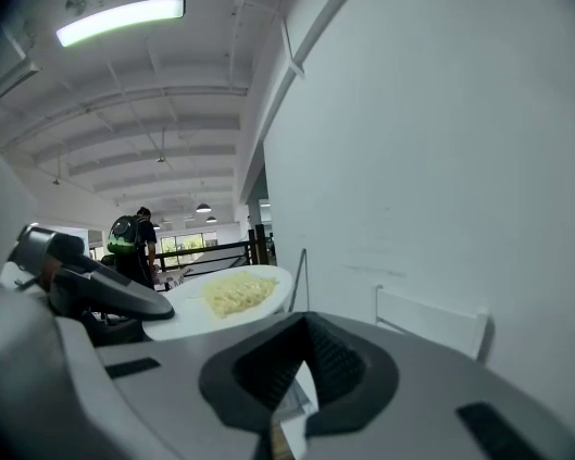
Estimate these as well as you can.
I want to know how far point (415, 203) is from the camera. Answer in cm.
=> Approximately 34.8 centimeters.
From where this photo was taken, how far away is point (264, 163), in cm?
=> Approximately 229.6 centimeters.
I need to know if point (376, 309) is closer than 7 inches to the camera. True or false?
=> False.
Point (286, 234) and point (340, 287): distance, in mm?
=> Approximately 681 millimeters.
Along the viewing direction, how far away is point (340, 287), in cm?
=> Approximately 69.6 centimeters.
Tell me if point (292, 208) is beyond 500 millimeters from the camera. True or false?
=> True.
